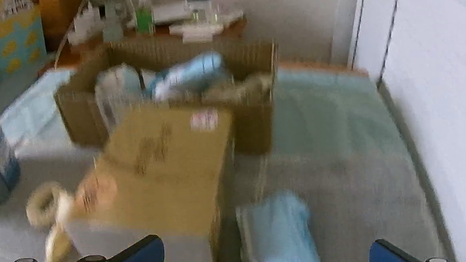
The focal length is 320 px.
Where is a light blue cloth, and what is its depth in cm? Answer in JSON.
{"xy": [280, 248], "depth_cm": 18.7}
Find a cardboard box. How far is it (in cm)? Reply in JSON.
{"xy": [244, 58], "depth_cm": 36.9}
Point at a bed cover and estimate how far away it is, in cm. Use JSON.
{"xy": [339, 151], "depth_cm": 30.8}
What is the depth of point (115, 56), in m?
0.368
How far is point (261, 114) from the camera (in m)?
0.269
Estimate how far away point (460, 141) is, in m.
0.243
